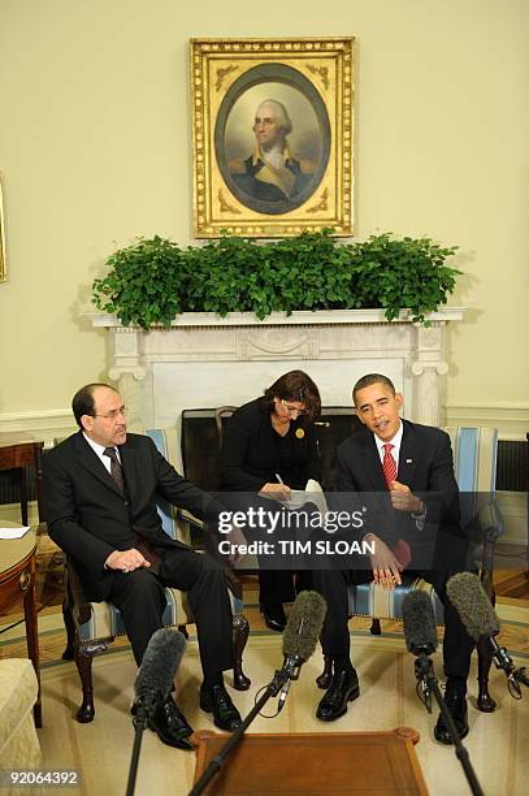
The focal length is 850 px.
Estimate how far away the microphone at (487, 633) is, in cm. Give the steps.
Opposite edges: (456, 573), (521, 697)
Actual span parallel to the image plane ≈ 34.4 cm
Apparent span = √((521 - 456)² + (697 - 573)²) = 140 px
Distance = focal length · actual span / apparent span = 850 · 34.4 / 140 = 208.9 cm
